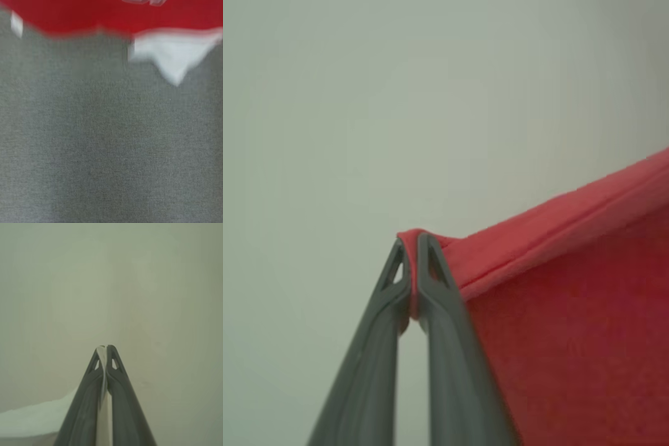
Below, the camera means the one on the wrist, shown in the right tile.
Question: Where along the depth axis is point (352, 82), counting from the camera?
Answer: Depth: 16.9 inches.

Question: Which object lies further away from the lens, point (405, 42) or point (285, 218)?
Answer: Farther: point (405, 42)

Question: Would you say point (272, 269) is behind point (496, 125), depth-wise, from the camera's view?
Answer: Nope.

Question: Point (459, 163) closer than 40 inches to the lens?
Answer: Yep.

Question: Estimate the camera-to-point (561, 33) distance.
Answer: Close to 20.1 inches.

